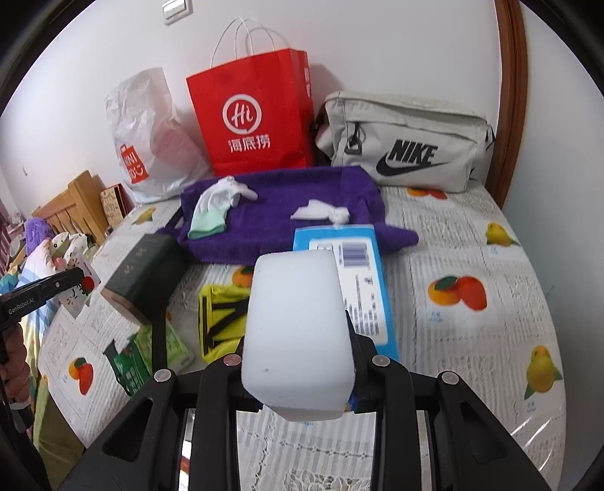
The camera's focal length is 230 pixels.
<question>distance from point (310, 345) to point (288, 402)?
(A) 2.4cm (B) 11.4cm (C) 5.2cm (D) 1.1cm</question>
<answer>(A) 2.4cm</answer>
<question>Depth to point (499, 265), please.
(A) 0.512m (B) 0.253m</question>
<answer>(B) 0.253m</answer>
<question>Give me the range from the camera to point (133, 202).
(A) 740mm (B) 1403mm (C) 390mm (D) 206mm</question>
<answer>(A) 740mm</answer>
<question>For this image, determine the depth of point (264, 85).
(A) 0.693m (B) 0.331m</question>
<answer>(B) 0.331m</answer>
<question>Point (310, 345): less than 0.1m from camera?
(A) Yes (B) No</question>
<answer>(A) Yes</answer>
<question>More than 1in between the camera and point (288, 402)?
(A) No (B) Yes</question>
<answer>(B) Yes</answer>
